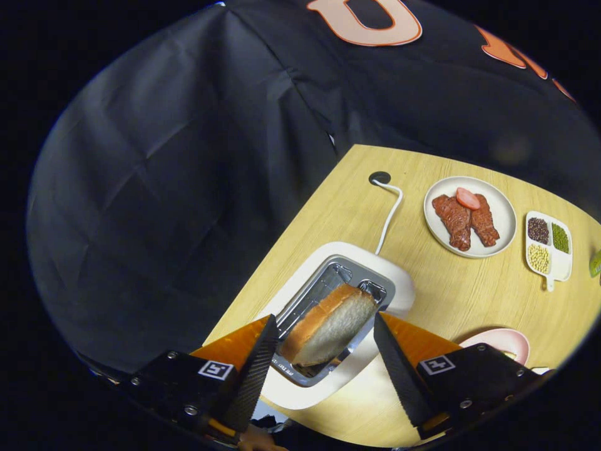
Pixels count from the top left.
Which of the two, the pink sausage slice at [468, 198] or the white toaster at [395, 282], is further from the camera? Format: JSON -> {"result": "pink sausage slice"}
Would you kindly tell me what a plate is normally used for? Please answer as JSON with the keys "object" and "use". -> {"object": "plate", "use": "holding and serving food"}
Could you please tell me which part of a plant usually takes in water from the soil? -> The roots
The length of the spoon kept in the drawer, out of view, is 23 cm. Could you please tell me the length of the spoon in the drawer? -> 23 cm
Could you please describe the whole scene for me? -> Two gripper jaws reach over a pale wooden table, with a piece of bread between them above a white and grey appliance. Further along the table are a plate of reddish-brown meat-like pieces and a small sectioned dish. Dark fabric with some large orange and pale lettering hangs behind the table.
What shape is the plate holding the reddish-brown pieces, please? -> The plate is round.
